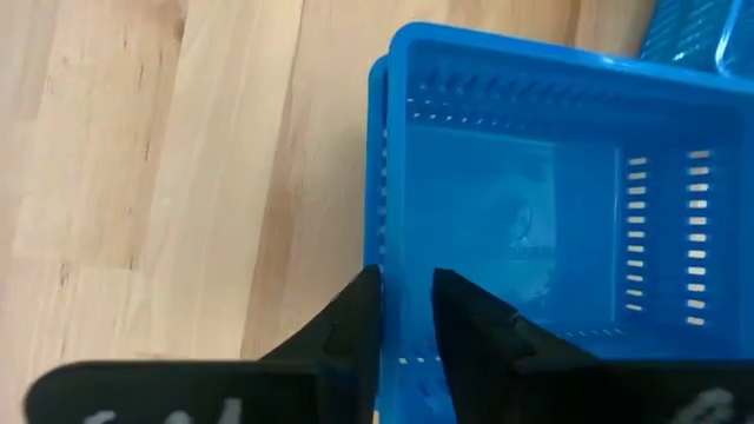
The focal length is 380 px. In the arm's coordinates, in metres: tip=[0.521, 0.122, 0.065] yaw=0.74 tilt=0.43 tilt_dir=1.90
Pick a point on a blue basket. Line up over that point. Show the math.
Blue basket: pixel (561, 176)
Going straight down, the gripper lands at: (373, 261)
Gap right in the image ~ 0.092 m
Gap up in the image ~ 0.040 m
Image right, in the arm's axes = (cos(yaw), sin(yaw)) = (cos(0.74), sin(0.74)) = (0.738, 0.674)
Image up, in the arm's axes = (-sin(yaw), cos(yaw)) = (-0.674, 0.738)
Move = gap right * image right + gap up * image up = 0.092 * (0.738, 0.674) + 0.040 * (-0.674, 0.738) = (0.041, 0.092) m
Goal = tip + move = (0.521, 0.122) + (0.041, 0.092) = (0.562, 0.214) m
Distance to move = sqrt(0.041**2 + 0.092**2) = 0.101 m
Lined up before moving (within 0.02 m)? 0.101 >= 0.02, so no
